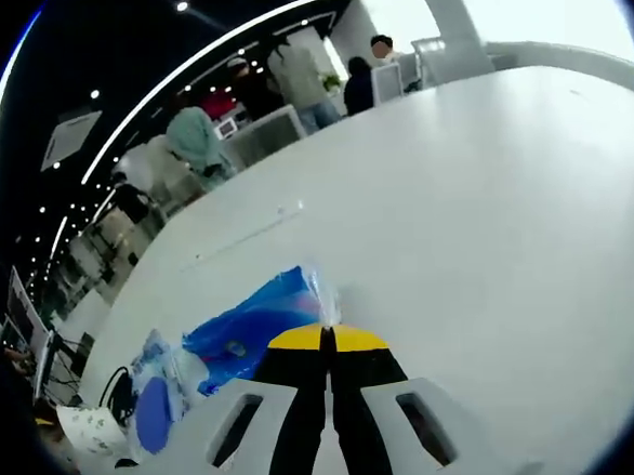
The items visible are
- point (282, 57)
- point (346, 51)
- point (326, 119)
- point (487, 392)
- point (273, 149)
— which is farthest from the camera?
point (346, 51)

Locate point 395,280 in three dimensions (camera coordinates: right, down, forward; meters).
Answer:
(0.064, 0.036, 0.179)

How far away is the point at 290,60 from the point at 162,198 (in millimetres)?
2265

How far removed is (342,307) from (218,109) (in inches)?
124.55

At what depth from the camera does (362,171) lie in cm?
36.9

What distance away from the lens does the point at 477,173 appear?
0.222m

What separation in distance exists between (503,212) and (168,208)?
3215mm

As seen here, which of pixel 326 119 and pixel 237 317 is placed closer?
pixel 237 317

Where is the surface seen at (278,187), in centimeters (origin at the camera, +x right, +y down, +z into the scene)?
(-8.6, -11.0, 49.8)

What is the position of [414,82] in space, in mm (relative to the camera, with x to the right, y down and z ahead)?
(974, -1553, 1767)

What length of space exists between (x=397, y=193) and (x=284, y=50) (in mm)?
1831

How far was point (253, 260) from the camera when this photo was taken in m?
0.311

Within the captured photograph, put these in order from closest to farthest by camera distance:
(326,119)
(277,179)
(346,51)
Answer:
(277,179) → (326,119) → (346,51)

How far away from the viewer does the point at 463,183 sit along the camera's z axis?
224 millimetres

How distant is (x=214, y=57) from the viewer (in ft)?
10.837

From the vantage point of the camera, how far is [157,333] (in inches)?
8.74

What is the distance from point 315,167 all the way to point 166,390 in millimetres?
492

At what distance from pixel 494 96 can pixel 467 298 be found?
64.1cm

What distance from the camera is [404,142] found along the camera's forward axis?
39.0 cm

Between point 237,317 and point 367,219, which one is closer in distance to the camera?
point 237,317

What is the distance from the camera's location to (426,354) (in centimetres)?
12.1

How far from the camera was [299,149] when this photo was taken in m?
0.727

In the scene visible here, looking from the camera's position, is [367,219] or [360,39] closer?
[367,219]
